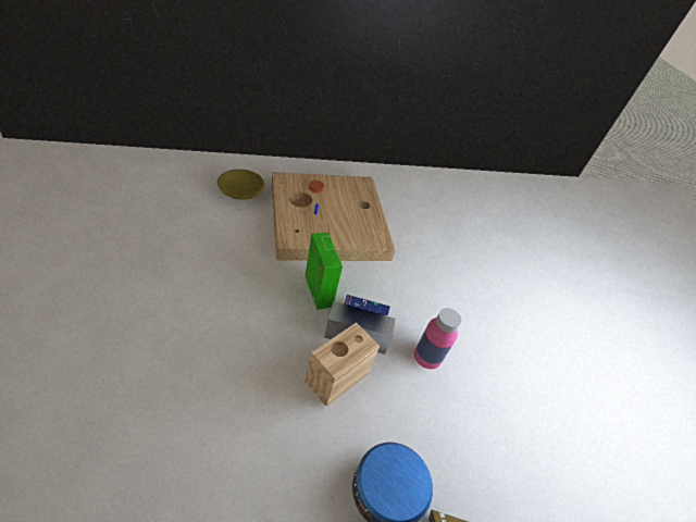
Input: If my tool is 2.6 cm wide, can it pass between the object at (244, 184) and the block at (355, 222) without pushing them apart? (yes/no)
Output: No
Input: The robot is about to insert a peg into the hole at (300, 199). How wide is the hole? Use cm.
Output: 4.4
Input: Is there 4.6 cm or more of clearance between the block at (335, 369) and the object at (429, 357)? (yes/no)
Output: Yes
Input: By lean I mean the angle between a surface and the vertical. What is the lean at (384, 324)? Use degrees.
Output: 90
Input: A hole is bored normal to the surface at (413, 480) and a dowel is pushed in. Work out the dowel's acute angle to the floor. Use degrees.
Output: 90
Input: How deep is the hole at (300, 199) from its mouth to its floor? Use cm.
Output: 2.2
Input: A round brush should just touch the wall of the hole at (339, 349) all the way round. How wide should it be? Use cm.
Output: 2.2
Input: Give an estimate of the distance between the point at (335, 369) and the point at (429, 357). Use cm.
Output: 15.3
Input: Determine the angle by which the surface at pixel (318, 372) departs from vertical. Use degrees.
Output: 0
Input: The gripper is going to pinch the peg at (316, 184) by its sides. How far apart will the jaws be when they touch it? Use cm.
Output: 2.8
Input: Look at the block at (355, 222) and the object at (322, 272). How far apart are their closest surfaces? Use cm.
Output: 3.0
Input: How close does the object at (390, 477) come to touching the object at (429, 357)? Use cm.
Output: 13.2
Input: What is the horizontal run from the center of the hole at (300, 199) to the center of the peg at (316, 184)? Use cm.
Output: 4.7
